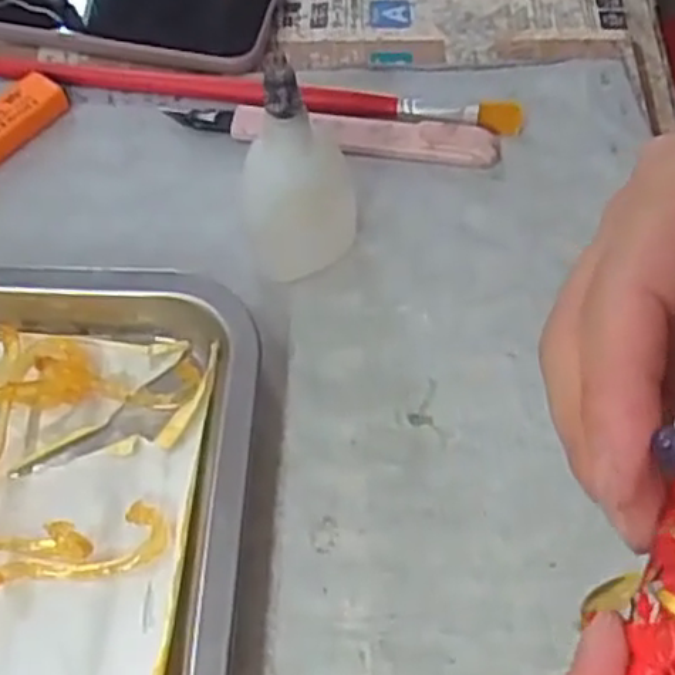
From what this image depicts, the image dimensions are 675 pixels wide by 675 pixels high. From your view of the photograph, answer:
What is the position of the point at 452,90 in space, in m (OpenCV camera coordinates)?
(0.051, -0.110, 0.400)

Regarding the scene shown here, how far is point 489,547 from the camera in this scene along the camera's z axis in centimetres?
30.5

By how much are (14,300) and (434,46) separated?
220mm

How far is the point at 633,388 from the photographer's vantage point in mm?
153

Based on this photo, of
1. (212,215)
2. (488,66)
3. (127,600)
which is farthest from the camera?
(488,66)

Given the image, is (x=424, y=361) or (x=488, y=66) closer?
(x=424, y=361)

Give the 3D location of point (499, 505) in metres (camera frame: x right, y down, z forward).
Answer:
(0.055, 0.057, 0.313)

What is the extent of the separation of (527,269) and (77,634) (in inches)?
8.23

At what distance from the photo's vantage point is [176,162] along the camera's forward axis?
1.270 ft

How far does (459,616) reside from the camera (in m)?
0.29

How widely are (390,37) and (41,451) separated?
24.5 centimetres

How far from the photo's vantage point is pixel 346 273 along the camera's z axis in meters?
0.36

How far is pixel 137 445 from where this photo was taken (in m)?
0.32

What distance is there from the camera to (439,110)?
393 millimetres

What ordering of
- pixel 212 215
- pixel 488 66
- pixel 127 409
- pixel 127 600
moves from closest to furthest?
pixel 127 600, pixel 127 409, pixel 212 215, pixel 488 66

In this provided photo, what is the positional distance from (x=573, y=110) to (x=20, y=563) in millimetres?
288

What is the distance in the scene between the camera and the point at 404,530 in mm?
308

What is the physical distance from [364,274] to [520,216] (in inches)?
2.76

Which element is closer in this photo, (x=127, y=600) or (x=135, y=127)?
(x=127, y=600)

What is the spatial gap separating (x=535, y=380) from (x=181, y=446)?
129 mm

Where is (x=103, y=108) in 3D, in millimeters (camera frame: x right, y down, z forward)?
(-106, -103, 407)

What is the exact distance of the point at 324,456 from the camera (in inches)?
12.69

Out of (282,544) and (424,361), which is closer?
(282,544)
